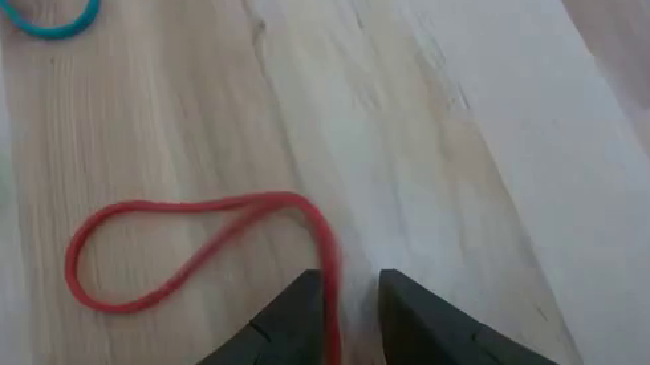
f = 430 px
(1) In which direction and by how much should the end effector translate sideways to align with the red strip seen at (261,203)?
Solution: Looks like 2.3 centimetres left.
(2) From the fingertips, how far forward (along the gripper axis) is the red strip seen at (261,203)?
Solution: 1.2 centimetres from the fingertips.
